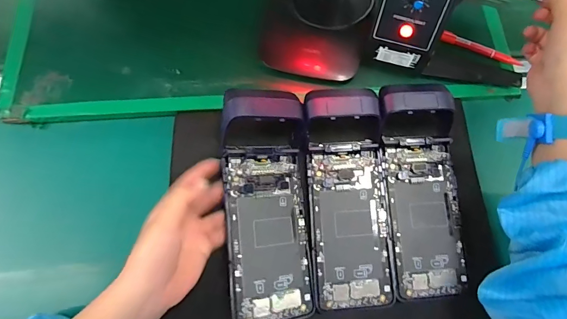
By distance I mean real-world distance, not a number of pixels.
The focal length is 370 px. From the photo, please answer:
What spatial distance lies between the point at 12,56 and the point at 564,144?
0.576 metres

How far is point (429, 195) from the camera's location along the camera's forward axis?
0.384 m

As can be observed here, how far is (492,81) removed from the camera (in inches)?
16.27

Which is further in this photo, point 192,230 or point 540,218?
point 192,230

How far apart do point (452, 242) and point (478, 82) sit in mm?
195

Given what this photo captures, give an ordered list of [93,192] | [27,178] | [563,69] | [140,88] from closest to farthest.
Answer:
[563,69] < [140,88] < [27,178] < [93,192]

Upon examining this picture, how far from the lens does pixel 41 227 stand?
84.3 centimetres

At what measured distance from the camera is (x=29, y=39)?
1.498ft

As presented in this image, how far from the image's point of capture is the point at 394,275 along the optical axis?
0.367m

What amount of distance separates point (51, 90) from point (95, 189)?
467mm

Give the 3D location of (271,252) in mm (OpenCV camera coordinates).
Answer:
(-9, 89, 367)

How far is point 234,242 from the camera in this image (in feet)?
1.168

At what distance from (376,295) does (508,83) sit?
0.295 meters

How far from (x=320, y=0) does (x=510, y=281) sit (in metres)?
0.360

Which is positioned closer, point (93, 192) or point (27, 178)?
point (27, 178)

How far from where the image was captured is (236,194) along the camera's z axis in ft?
1.206

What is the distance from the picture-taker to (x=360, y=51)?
0.423 m

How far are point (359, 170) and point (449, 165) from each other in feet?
0.336

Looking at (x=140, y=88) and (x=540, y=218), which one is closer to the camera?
(x=540, y=218)

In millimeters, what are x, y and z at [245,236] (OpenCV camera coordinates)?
(-33, 71, 360)

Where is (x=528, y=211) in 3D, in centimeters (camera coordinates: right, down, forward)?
(21.2, 4.5, 29.5)

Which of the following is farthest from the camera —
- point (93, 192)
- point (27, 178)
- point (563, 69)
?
point (93, 192)

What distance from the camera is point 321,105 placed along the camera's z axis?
375mm
